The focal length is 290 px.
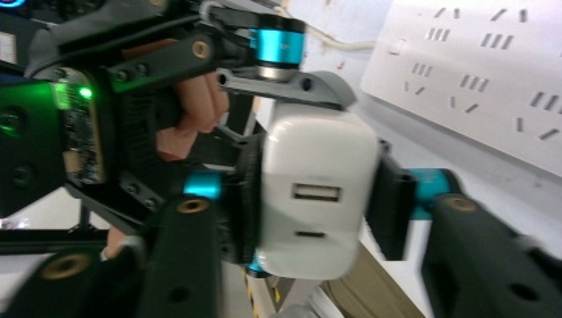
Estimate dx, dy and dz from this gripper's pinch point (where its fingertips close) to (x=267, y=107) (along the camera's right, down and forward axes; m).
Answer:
(-0.033, -0.097, 0.405)

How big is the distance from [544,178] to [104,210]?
0.731 ft

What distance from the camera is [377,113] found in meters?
0.283

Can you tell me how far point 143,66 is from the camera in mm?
88

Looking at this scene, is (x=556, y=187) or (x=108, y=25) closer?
(x=108, y=25)

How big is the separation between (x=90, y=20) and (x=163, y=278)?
0.085 metres

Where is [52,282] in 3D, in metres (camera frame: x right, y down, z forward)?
(-0.048, 0.026, 0.060)

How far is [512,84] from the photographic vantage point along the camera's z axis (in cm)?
15.7

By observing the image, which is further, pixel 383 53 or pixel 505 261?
pixel 383 53

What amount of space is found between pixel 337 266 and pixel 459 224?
3.7cm

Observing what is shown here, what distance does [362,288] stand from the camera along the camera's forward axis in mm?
440

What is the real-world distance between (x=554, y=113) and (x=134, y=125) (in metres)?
0.191

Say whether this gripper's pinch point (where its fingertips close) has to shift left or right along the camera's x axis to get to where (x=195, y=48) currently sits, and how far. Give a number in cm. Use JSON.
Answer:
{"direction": "left", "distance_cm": 3.2}

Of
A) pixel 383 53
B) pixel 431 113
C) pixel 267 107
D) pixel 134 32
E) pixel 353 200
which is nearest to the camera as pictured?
pixel 353 200

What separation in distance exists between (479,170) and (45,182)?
23.3 centimetres

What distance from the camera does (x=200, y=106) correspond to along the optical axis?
0.511 feet

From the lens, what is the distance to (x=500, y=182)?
0.594 feet

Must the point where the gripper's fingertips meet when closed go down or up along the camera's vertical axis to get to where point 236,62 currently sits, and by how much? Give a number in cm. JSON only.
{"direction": "up", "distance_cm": 3.4}

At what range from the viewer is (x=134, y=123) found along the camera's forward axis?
10.7 centimetres

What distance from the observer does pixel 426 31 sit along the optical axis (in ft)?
0.690

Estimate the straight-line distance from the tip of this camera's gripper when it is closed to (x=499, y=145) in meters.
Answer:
0.123

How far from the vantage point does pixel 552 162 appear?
0.138 m

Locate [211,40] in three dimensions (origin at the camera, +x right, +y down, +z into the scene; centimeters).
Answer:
(-1.9, -3.2, 7.7)

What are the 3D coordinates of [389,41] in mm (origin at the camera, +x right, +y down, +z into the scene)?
(91, -99, 242)

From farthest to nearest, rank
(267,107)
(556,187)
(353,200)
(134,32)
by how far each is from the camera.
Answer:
(267,107) > (556,187) > (134,32) > (353,200)
